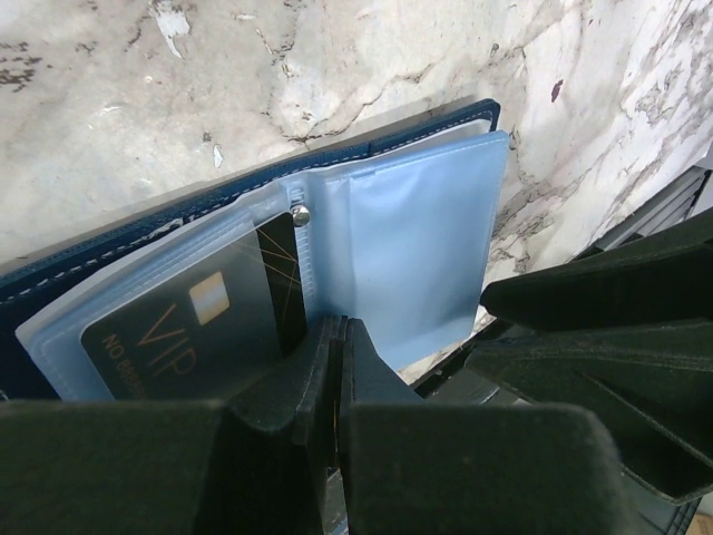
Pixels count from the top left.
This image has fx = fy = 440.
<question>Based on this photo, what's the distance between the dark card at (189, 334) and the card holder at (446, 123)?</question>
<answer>It's about 9.8cm.</answer>
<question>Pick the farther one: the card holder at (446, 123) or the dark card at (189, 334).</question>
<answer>The farther one is the card holder.</answer>
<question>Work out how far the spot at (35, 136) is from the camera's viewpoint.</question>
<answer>Somewhere near 7.4cm.</answer>
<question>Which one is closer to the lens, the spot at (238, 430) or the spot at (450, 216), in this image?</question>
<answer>The spot at (238, 430) is closer.</answer>
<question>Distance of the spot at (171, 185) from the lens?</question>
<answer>Roughly 9.5cm.</answer>
